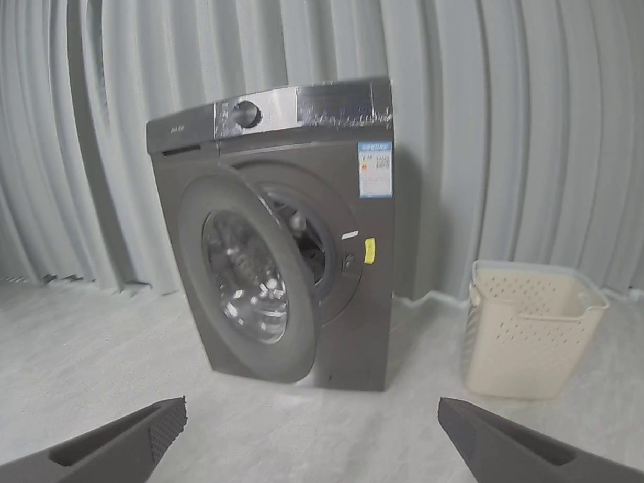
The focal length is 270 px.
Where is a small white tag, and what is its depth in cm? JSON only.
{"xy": [373, 154], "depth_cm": 51.7}
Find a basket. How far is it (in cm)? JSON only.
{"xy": [544, 327], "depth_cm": 55.9}
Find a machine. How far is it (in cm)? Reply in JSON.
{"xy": [275, 185], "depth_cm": 59.7}
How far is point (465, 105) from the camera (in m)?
0.880
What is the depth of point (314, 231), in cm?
64.1
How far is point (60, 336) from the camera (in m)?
1.176
